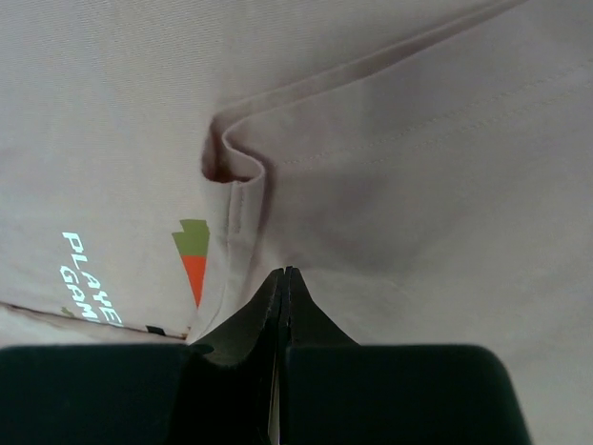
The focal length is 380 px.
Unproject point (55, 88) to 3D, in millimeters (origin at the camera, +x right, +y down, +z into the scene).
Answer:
(-105, -59, 165)

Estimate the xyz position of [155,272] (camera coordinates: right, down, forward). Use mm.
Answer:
(-75, 26, 200)

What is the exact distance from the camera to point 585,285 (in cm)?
12.0

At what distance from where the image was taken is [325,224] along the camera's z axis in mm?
146

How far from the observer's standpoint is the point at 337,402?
0.03 metres

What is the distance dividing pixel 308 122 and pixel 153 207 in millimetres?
90

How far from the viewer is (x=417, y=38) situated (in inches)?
4.13

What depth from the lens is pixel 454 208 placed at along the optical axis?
0.407 feet

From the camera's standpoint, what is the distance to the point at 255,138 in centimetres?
13.9

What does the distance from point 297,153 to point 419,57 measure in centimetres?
5.0

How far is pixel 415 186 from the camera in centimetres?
12.6

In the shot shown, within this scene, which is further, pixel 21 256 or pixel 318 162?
pixel 21 256

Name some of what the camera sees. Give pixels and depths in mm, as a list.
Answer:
- t-shirt (421, 168): 122 mm

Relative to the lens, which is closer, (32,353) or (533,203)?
(32,353)

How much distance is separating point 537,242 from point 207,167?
121 mm

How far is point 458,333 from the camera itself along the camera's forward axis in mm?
147

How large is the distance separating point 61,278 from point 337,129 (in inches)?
8.29

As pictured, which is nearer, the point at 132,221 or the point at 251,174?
the point at 251,174
